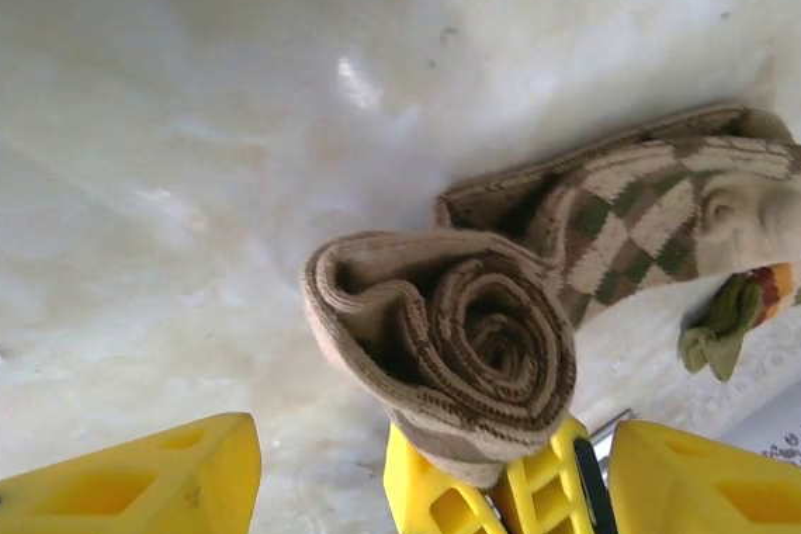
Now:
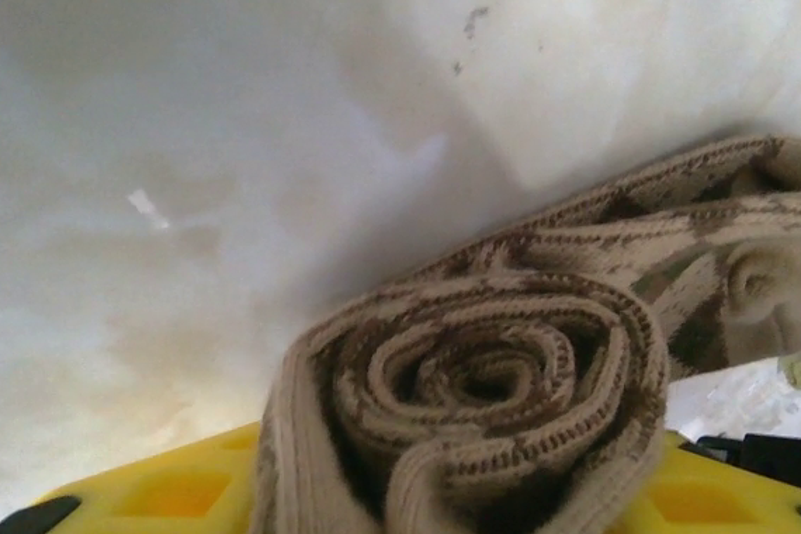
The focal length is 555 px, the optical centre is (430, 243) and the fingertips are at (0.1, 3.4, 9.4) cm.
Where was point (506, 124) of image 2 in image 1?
[462, 105]
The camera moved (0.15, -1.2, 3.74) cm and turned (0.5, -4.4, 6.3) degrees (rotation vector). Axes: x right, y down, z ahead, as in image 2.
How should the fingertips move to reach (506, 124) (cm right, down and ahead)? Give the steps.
Same point in image 1: (462, 105)
Lens distortion: small
Without the rotation = (462, 105) rotated by (-0.5, 4.4, -6.3) degrees = (490, 104)
Disparity in y = 104 - 124 = -20 px
Pixels from centre = 104 - 243 = -139 px
Depth = (focal length * move down - pixels from centre * move ahead) / disparity = (555 * (-1.2) - (-139) * 3.74) / (-20) = (-666 - (-519.86)) / (-20) = -146.14 / (-20) = 7.3 cm
Right of the camera = (x - centre x) * depth / focal length = (506 - 430) * 7.3 / 555 = 1.0 cm
Down from the camera = (y - centre y) * depth / focal length = (124 - 243) * 7.3 / 555 = -1.6 cm
From the fingertips = (right, down, depth) - fingertips = (1.0, -1.6, 7.3) - (0.1, 3.4, 9.4) = (0.9, -5.0, -2.1) cm
Between the fingers? no
